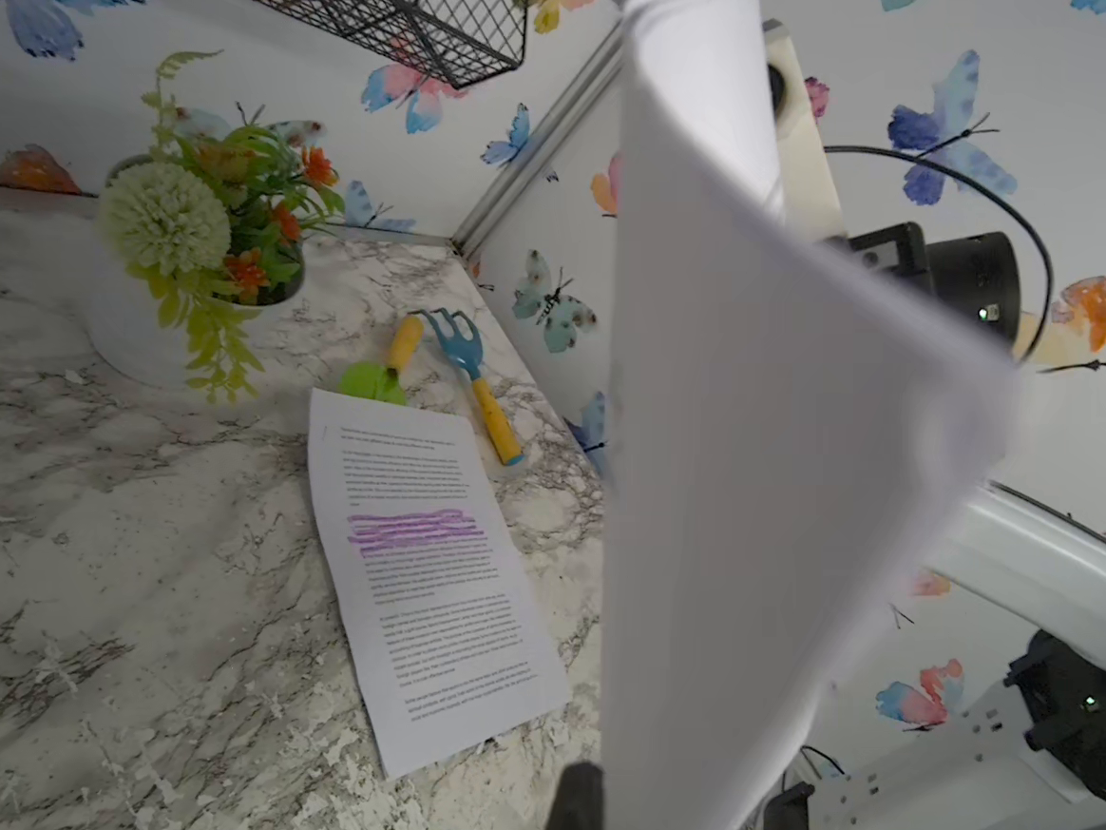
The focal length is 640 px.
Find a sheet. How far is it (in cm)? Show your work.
Location: (456, 660)
Edges: (384, 403), (480, 741)
Size in pixels = sqrt((480 - 384)^2 + (741 - 403)^2) = 351 px
True size: about 29.7 cm
Depth = focal length * true size / size in pixels = 640 * 29.7 / 351 = 54.2 cm
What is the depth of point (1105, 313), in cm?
64.9
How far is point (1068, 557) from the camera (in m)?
0.333
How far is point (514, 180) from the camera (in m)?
0.918
